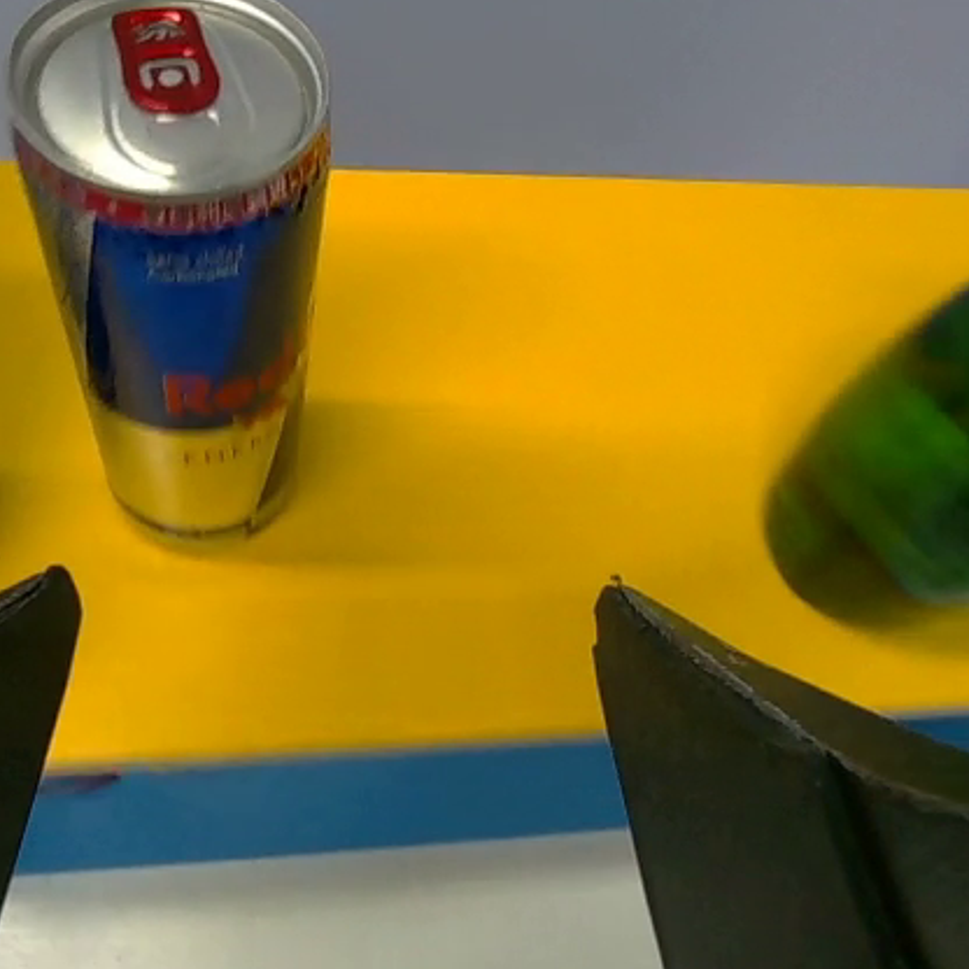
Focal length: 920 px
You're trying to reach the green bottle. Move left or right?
From what I can see, right.
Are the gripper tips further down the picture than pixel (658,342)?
Yes.
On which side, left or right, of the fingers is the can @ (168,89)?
Hmm, left.
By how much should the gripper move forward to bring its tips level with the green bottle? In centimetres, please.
It's 5.3cm.
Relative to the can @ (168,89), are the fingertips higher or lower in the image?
In the image, the fingertips appear lower than the can @ (168,89).
